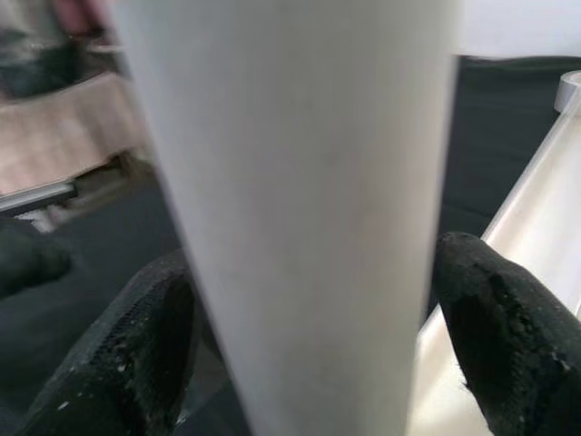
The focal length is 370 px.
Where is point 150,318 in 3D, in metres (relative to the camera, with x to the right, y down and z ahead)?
(-0.026, 0.019, 0.068)

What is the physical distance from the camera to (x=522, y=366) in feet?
0.202

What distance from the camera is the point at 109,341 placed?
0.062 meters

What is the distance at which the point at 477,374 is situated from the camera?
2.77 inches

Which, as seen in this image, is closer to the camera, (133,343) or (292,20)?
(292,20)

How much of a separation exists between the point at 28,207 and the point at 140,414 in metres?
0.210

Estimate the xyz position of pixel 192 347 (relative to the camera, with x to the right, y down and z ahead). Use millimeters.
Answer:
(-21, 28, 78)

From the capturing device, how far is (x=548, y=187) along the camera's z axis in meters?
0.278

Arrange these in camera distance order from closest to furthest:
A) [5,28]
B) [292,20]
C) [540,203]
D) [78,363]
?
[292,20] < [78,363] < [540,203] < [5,28]

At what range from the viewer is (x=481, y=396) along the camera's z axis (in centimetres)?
6.9

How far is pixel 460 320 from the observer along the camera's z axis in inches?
3.03

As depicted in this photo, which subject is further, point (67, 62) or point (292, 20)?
point (67, 62)

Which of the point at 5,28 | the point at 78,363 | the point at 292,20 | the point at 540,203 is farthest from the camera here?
the point at 5,28

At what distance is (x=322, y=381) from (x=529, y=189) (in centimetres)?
27.9

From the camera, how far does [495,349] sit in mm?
67

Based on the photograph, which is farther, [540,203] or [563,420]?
[540,203]

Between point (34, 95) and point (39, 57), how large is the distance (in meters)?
0.090

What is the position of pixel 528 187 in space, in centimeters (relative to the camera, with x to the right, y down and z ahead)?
(18.0, -2.1, 27.7)

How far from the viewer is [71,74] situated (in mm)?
872

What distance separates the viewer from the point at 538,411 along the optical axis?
0.191 feet

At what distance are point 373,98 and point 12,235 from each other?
145 mm

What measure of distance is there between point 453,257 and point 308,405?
4.4 cm
